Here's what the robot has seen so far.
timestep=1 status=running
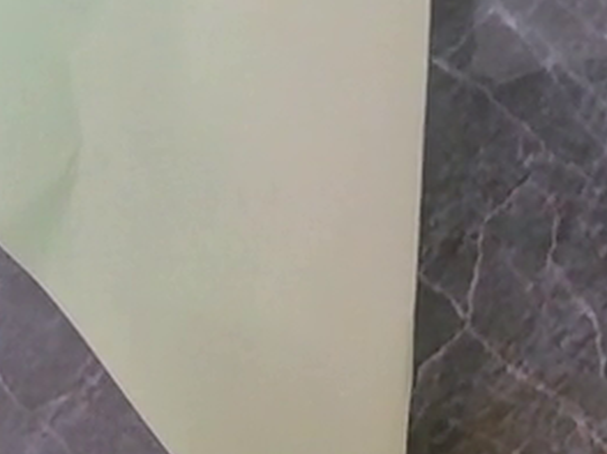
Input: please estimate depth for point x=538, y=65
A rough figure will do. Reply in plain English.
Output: The estimated depth of point x=538, y=65 from the camera is 0.09 meters.
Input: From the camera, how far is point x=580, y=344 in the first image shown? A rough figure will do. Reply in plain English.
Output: The estimated depth of point x=580, y=344 in the first image shown from the camera is 0.09 meters.
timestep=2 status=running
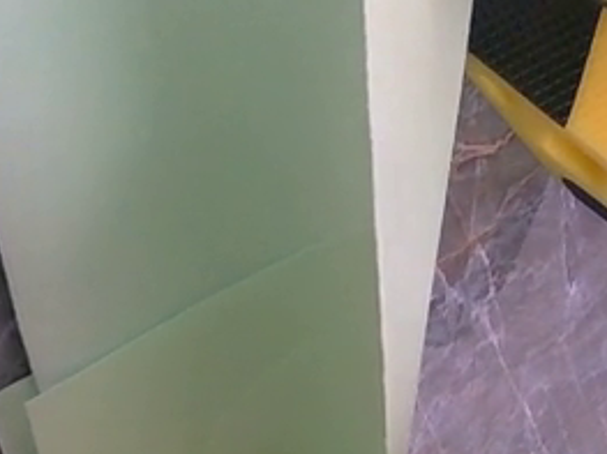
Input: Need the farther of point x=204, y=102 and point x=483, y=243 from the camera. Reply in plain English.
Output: Of the pair point x=204, y=102 and point x=483, y=243, the one farther out is point x=483, y=243.
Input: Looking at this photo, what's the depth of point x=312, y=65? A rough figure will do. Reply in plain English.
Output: Measured from the camera, point x=312, y=65 is 0.08 meters away.
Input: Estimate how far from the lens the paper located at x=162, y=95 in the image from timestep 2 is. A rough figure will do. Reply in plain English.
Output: The estimated depth of the paper located at x=162, y=95 in the image from timestep 2 from the camera is 0.08 meters.
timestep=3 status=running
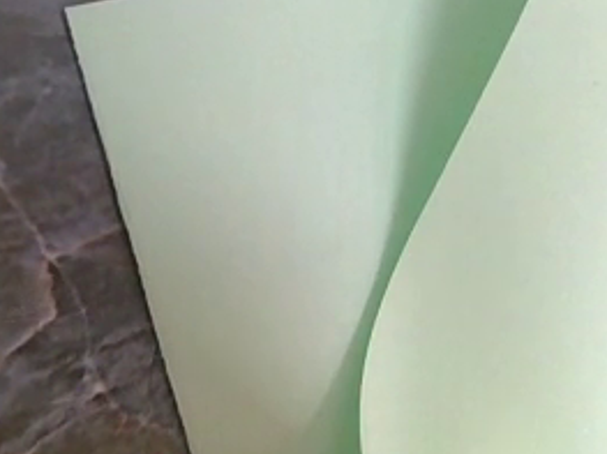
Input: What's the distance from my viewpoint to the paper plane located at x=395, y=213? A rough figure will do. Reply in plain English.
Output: The photo places the paper plane located at x=395, y=213 at a depth of 0.10 meters.
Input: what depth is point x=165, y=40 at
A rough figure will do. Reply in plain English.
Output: The depth of point x=165, y=40 is 0.08 meters.
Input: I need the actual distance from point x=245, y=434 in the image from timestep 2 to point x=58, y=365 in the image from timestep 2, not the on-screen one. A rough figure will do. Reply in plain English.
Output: In the real scene, point x=245, y=434 in the image from timestep 2 and point x=58, y=365 in the image from timestep 2 are separated by 0.02 meters, point to point.
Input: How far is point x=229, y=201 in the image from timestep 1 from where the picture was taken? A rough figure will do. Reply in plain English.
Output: The scene depth at point x=229, y=201 in the image from timestep 1 is 0.10 meters.
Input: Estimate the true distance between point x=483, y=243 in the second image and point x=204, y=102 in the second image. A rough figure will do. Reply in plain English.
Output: Measured in 3D, the distance from point x=483, y=243 in the second image to point x=204, y=102 in the second image is 0.06 meters.
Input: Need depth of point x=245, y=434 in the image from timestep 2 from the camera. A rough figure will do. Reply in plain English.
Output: Point x=245, y=434 in the image from timestep 2 has a depth from the camera of 0.09 meters.
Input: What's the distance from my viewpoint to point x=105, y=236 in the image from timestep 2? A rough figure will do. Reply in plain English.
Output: The scene depth at point x=105, y=236 in the image from timestep 2 is 0.08 meters.
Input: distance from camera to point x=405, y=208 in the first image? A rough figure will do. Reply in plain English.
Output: From the lens, point x=405, y=208 in the first image is about 0.09 meters away.
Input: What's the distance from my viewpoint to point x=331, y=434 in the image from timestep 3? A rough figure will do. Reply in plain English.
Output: The depth of point x=331, y=434 in the image from timestep 3 is 0.09 meters.
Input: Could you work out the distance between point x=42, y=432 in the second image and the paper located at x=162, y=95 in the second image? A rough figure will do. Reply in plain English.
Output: A string stretched from point x=42, y=432 in the second image to the paper located at x=162, y=95 in the second image would measure 0.03 meters.
